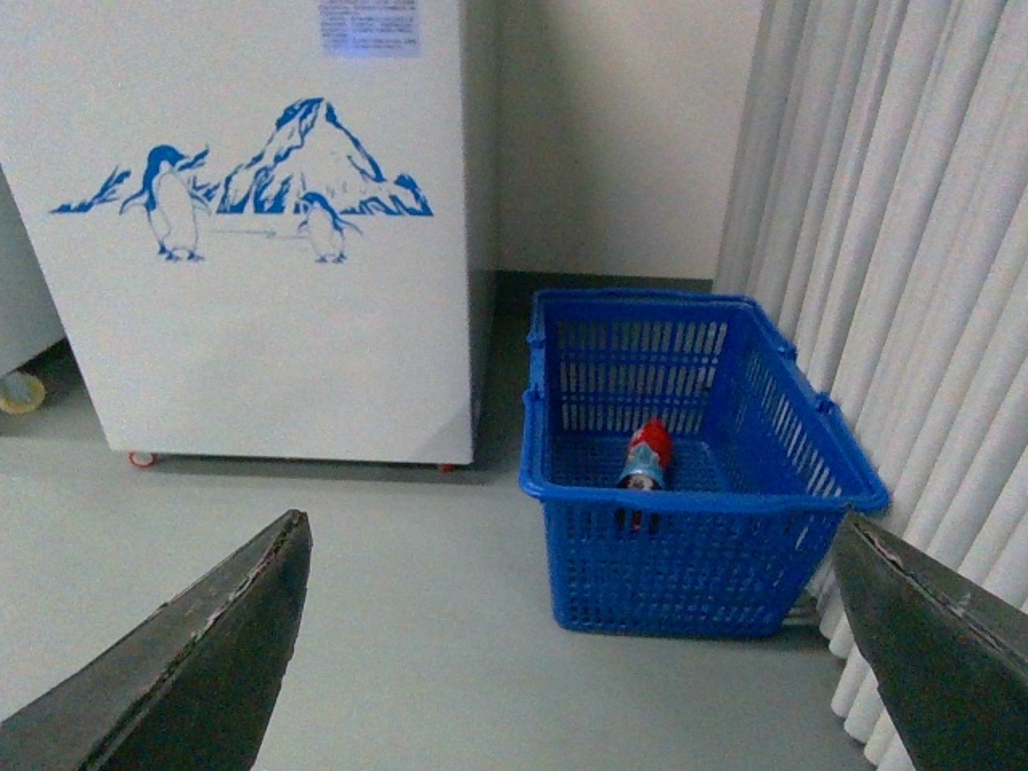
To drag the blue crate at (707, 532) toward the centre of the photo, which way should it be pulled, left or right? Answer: left
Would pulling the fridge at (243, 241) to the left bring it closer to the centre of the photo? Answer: no
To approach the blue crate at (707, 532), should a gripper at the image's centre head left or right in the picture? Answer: right
